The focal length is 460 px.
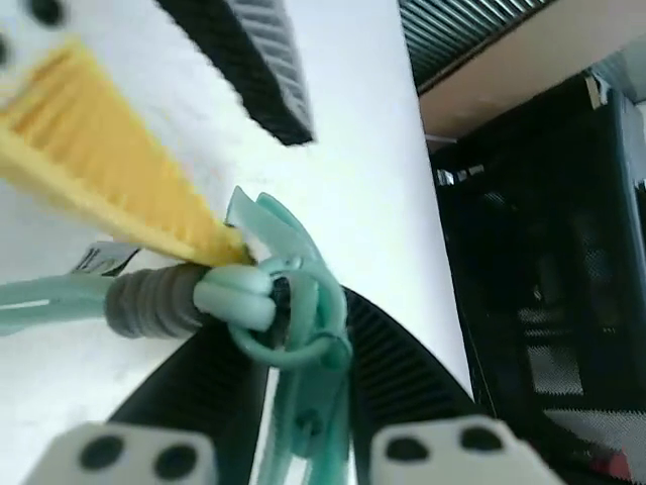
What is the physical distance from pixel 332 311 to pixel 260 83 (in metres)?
0.058

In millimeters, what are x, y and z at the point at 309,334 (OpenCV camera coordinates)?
(-2, 24, 112)

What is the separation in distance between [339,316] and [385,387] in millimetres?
23

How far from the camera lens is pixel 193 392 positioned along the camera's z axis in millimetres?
91

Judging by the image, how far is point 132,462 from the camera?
7.1 centimetres

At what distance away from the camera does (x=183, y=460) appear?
0.242 ft

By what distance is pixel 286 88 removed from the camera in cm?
11.2

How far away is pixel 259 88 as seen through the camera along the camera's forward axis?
0.368 ft

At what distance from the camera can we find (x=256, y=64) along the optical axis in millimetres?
108

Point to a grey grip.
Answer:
(152,303)

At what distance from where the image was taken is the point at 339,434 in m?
0.107

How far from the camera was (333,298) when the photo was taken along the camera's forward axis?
0.377 ft

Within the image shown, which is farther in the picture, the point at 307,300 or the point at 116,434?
the point at 307,300

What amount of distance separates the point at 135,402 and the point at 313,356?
3.9cm

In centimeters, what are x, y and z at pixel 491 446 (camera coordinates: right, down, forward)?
(2.9, 3.5, 7.7)

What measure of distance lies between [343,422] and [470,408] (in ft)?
0.107

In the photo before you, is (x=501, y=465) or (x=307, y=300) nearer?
(x=501, y=465)
